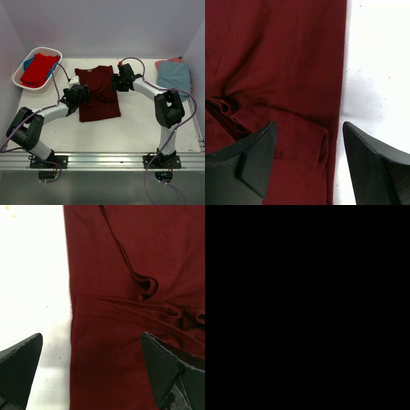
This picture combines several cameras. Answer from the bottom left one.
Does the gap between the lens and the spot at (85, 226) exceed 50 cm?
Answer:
No
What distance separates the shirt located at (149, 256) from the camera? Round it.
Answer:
About 22 cm
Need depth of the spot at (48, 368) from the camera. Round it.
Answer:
About 19 cm
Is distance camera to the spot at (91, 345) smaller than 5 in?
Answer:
No
